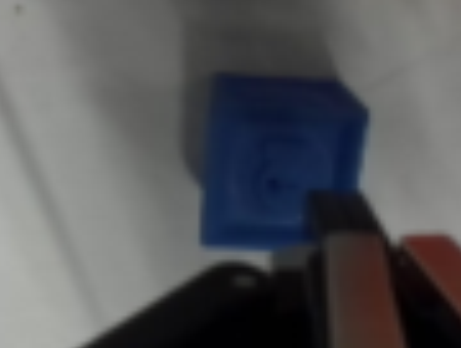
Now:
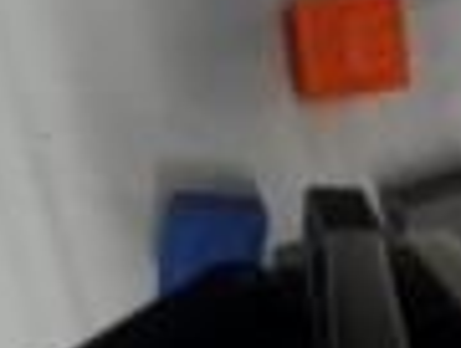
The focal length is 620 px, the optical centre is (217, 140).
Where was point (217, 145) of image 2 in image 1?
[271, 5]
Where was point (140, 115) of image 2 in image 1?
out of view
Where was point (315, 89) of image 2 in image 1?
out of view
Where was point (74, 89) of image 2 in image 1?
out of view
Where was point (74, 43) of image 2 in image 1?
out of view
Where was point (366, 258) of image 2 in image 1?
on the gripper
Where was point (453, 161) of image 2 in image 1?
out of view
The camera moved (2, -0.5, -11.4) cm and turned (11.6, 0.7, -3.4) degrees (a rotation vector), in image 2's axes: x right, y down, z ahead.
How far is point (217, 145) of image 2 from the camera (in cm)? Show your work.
In image 1: (271, 5)
Lens distortion: small
With the camera's turn undone = (271, 5) rotated by (-11.6, -0.7, 3.4) degrees = (266, 136)
Shift in x = 266 - 217 = 49 px
Pixels from centre = 266 - 217 = 49 px
Depth = (focal length * move right - pixels from centre * move ahead) / shift = (620 * 2 - 49 * (-11.4)) / 49 = (1240 - (-558.6)) / 49 = 1798.6 / 49 = 36.7 cm
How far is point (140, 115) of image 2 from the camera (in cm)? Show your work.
In image 1: out of view, so can't triangulate
Estimated depth ≈ 37.0 cm
